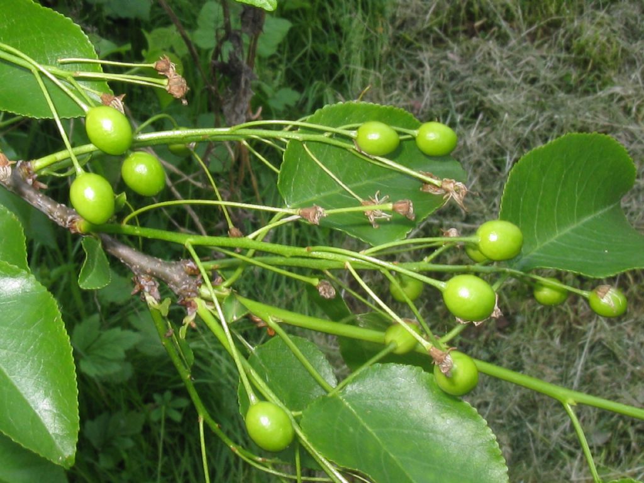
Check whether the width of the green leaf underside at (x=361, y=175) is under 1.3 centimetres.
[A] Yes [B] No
[B] No
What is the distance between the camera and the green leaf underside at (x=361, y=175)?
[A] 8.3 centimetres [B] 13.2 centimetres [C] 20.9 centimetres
[C] 20.9 centimetres
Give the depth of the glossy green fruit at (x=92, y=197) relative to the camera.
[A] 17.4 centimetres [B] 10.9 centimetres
[A] 17.4 centimetres
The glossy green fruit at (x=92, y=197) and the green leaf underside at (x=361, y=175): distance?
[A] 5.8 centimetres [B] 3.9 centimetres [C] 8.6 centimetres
[A] 5.8 centimetres
